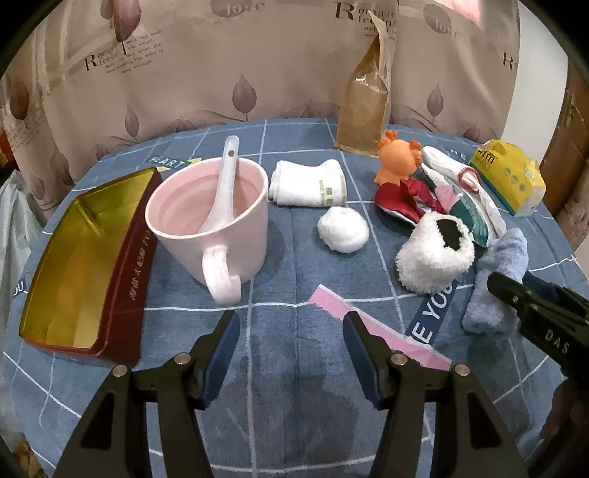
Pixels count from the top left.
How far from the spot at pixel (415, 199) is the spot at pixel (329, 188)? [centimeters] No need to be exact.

9

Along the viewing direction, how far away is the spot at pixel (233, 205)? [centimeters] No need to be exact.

19

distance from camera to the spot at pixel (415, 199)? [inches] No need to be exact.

8

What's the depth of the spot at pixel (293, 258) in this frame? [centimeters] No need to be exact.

21

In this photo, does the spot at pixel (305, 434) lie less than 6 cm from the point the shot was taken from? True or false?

false

